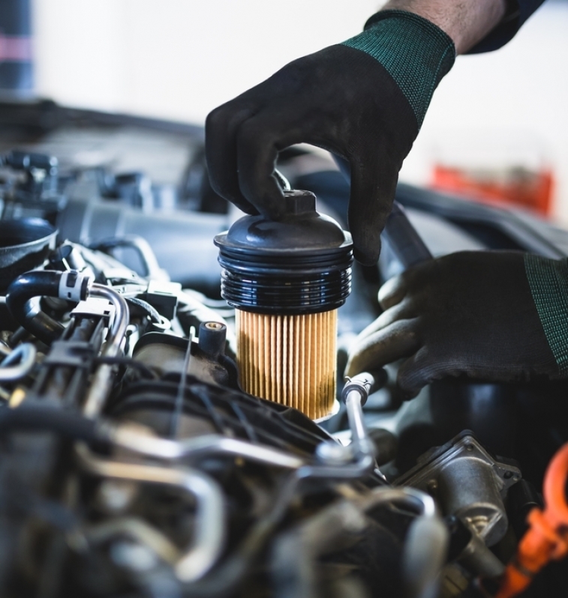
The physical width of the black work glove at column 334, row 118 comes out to five inches.
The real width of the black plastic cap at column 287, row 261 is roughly three inches.
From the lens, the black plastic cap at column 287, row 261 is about twenty-four inches away.
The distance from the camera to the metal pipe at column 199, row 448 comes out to nineteen inches.
